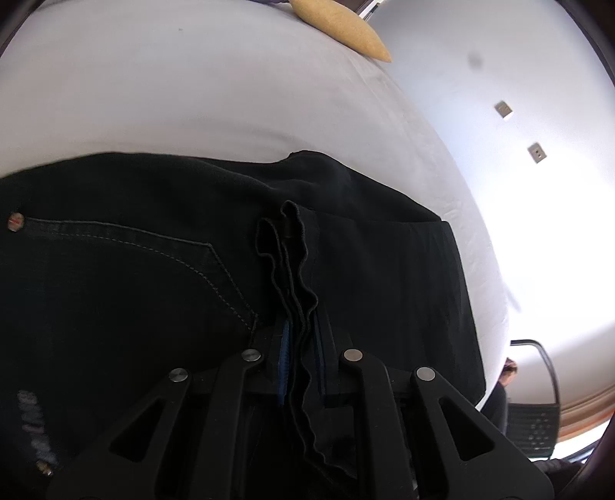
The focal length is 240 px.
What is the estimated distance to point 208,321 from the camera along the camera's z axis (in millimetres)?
102

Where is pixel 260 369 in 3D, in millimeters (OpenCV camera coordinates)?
(-14, 39, 72)

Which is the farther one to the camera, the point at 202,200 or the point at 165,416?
the point at 202,200

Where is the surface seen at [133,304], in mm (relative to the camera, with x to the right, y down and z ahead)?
(-76, 24, 86)

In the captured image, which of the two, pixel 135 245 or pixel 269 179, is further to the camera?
pixel 269 179

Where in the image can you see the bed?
(192,84)

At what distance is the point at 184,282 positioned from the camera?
0.334 ft

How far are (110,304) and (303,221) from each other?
0.109 metres

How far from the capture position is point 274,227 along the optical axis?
0.128m

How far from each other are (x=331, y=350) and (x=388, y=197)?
0.543ft

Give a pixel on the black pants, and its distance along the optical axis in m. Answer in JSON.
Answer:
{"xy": [133, 291], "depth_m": 0.088}

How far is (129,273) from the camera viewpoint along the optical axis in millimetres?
89

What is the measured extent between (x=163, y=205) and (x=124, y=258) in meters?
0.034

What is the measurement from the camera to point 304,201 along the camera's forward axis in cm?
14.8

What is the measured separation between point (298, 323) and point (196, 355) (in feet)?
0.168

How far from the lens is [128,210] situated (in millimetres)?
96

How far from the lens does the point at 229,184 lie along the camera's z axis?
0.403 ft

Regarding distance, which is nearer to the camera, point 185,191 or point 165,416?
point 165,416

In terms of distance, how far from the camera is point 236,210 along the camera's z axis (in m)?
0.124
